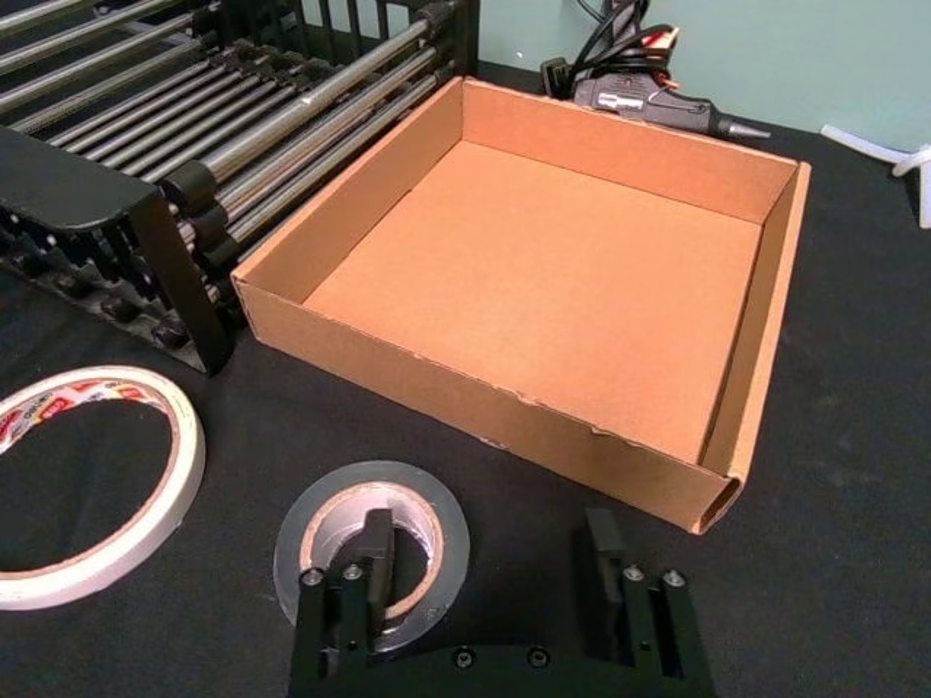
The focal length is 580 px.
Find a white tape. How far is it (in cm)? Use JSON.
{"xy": [53, 585], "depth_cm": 17.8}
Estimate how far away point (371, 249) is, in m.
0.297
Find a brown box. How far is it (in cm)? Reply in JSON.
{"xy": [554, 277], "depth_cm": 28.4}
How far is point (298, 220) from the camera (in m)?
0.251
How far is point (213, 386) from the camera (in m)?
0.241
